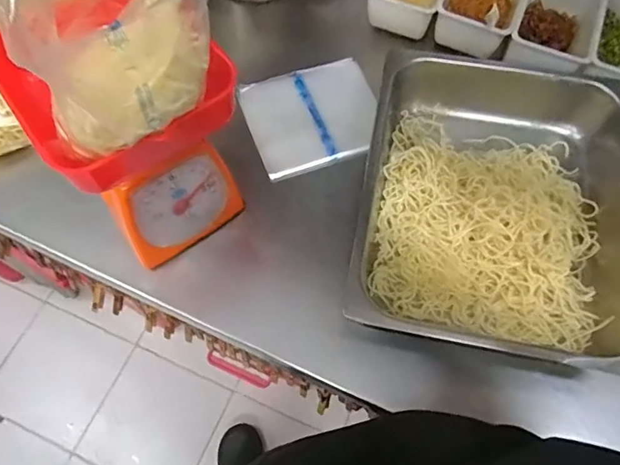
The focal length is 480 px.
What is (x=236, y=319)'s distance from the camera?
0.697 meters

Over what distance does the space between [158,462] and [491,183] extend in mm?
1276

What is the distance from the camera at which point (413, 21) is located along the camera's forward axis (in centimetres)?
60.3

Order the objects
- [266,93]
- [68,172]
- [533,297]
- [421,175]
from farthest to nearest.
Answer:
1. [266,93]
2. [421,175]
3. [533,297]
4. [68,172]

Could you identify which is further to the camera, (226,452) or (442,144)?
(226,452)

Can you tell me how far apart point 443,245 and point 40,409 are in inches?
53.10

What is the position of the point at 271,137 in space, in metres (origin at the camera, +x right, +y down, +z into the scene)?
(-0.045, -0.112, 0.573)

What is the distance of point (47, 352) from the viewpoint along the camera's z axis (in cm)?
137.3

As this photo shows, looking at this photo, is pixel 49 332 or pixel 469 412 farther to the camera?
pixel 49 332

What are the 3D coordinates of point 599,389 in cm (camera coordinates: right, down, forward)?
(27.5, 15.0, 45.8)

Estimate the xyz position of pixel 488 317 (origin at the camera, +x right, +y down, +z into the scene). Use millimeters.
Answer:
(176, 84, 476)

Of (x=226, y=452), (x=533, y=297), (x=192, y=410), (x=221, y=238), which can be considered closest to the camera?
(x=533, y=297)

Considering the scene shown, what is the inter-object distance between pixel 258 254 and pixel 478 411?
0.344 meters

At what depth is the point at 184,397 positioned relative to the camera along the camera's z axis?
140.0cm

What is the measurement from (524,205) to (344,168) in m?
0.194

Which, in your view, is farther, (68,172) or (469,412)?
(469,412)

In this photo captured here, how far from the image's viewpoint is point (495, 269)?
49.1cm

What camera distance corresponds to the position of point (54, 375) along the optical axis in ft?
4.516

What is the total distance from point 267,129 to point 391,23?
0.214m

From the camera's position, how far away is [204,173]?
0.461 meters

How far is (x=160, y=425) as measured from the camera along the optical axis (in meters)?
1.381

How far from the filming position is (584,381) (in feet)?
1.506

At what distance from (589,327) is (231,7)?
0.611 m
